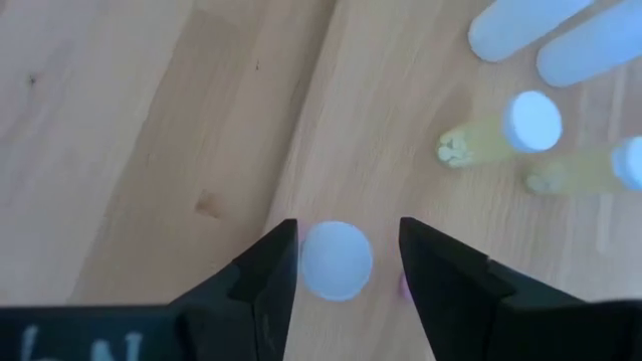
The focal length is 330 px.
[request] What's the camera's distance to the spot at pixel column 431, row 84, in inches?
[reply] 8.0
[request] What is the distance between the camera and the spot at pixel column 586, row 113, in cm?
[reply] 23.3
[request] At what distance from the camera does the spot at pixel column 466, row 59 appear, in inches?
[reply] 8.4
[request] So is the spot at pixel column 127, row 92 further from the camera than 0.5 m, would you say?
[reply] no
